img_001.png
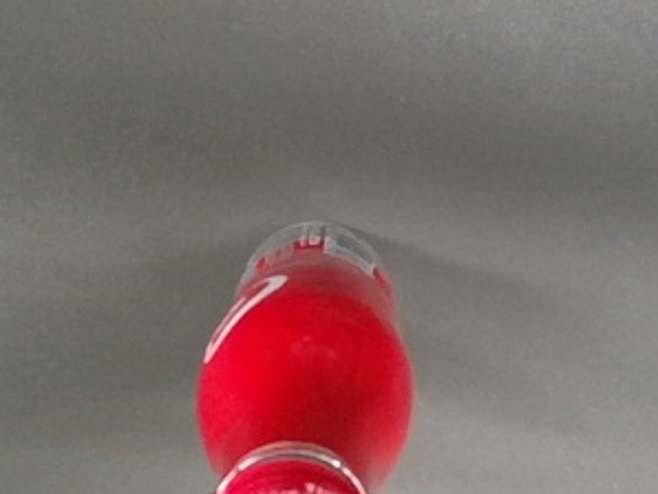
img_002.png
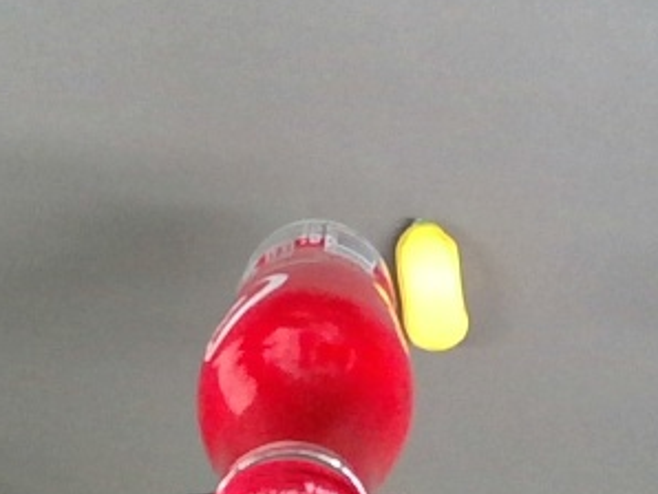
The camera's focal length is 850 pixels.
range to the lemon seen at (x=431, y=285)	53.7 centimetres
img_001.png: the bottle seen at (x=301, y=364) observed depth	17.6 centimetres
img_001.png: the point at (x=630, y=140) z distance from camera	29.6 centimetres
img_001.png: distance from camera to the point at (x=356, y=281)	21.9 centimetres
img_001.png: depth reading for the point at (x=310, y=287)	20.0 centimetres
